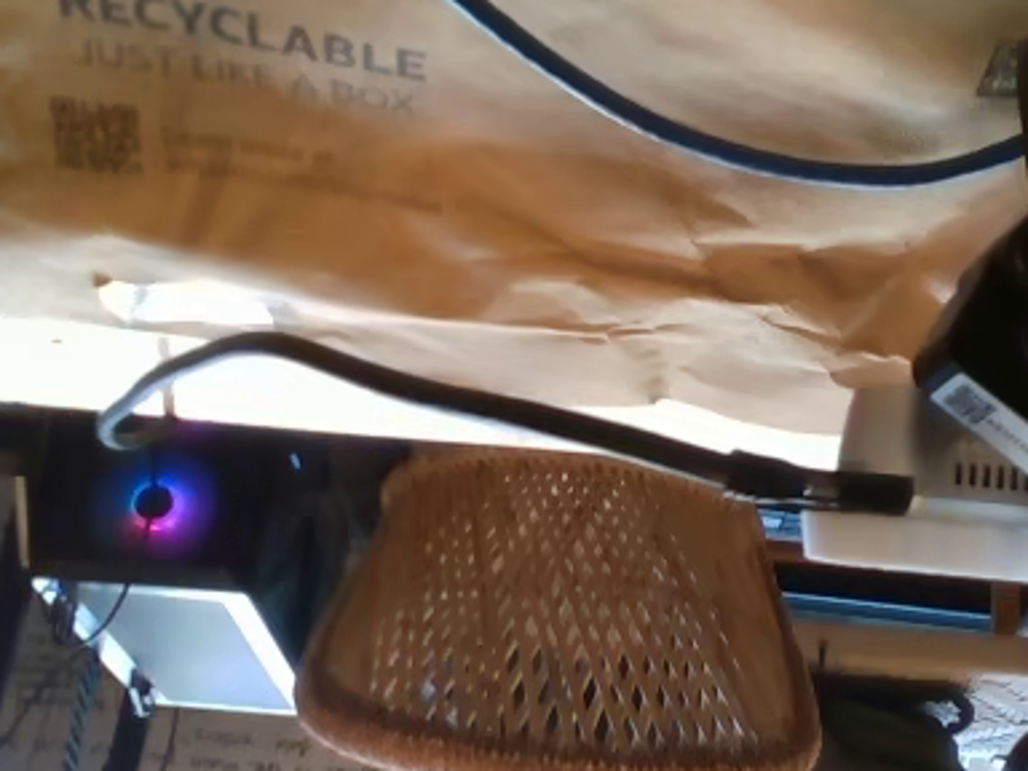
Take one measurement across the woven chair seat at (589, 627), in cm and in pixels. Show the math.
True size ~ 46.3 cm
Endpoints: (331, 607), (793, 644)
Apparent size = sqrt((793 - 331)**2 + (644 - 607)**2) = 463 px
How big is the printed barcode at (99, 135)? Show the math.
True size ~ 2.3 cm
Endpoints: (54, 135), (140, 135)
Apparent size = 140 - 54 = 86 px
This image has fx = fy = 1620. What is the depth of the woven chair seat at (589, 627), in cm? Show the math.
Distance = focal length * true size / apparent size = 1620 * 46.3 / 463 = 162.0 cm
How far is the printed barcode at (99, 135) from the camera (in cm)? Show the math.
Distance = focal length * true size / apparent size = 1620 * 2.3 / 86 = 43.3 cm
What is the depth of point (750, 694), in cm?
153.6
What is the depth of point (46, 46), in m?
0.421
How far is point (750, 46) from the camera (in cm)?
39.2
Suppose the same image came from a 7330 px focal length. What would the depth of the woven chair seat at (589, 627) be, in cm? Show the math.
Distance = focal length * true size / apparent size = 7330 * 46.3 / 463 = 733.0 cm
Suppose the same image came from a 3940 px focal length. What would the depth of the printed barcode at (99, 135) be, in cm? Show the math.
Distance = focal length * true size / apparent size = 3940 * 2.3 / 86 = 105.4 cm
